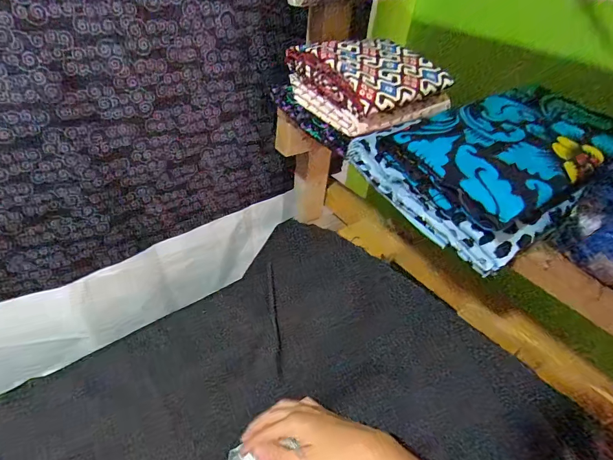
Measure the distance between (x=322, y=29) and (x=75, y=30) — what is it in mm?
328

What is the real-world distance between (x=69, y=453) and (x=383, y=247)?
0.561 meters

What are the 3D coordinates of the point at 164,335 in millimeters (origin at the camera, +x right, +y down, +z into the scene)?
(-201, 149, 495)

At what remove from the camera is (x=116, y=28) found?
0.426 metres

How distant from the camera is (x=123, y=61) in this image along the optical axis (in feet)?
1.480

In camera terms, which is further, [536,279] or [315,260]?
[315,260]

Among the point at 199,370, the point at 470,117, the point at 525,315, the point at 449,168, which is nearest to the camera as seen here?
the point at 449,168

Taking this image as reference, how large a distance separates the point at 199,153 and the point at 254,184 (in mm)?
152

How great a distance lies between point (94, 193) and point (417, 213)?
0.452 m

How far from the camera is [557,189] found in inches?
14.58

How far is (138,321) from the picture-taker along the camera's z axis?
28.49 inches

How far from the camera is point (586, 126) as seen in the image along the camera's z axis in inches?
17.16

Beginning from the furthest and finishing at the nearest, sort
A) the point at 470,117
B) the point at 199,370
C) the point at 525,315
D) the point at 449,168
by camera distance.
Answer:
the point at 525,315 → the point at 199,370 → the point at 470,117 → the point at 449,168

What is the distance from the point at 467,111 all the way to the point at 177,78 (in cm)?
38.9

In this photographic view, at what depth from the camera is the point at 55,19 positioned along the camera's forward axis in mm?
382

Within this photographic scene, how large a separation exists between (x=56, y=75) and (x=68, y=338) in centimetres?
47.1

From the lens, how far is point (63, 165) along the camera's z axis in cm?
46.6

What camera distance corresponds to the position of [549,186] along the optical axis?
363 mm

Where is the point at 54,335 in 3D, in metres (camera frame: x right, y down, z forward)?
(-0.457, 0.190, 0.614)

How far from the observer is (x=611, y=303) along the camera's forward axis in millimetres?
334

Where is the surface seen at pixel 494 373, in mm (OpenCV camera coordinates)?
(232, 179, 479)

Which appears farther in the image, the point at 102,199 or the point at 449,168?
the point at 102,199

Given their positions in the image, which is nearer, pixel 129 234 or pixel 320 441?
pixel 320 441
